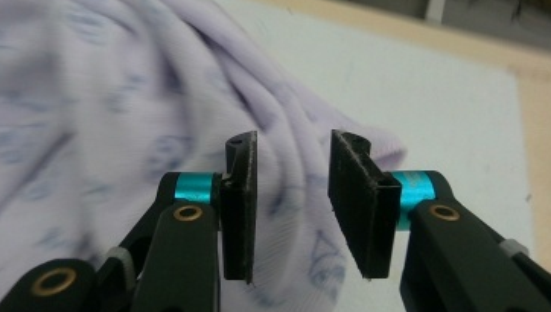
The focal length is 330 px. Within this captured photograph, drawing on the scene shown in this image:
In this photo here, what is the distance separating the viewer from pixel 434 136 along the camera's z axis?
8.82 inches

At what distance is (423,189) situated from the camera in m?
0.08

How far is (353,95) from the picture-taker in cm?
24.1

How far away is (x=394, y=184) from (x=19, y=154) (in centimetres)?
17.4

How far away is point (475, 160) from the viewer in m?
0.21

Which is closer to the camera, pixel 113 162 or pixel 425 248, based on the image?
pixel 425 248

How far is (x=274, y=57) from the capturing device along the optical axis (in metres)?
0.26

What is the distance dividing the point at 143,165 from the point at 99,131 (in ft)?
0.09

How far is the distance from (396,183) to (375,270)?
2.1 cm

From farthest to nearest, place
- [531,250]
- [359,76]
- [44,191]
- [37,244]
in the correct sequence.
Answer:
[359,76] > [531,250] > [44,191] > [37,244]

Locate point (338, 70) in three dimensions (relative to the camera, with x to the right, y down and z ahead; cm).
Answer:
(4.8, -6.6, 25.6)

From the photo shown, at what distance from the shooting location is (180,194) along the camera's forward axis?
76mm

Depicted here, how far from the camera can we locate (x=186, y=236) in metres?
0.06

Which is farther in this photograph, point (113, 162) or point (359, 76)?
point (359, 76)

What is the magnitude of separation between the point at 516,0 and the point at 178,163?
6.941 feet

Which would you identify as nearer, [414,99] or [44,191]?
[44,191]

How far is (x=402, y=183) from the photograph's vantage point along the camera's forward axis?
0.08 meters

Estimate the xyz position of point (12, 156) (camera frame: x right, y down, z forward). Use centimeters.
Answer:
(-12.9, 0.0, 15.6)

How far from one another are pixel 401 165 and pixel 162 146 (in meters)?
0.14

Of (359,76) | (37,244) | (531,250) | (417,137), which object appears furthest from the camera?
(359,76)

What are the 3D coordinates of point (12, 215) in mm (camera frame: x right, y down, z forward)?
(-115, 26, 139)

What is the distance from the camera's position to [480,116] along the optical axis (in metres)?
0.24

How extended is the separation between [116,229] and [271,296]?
61 mm
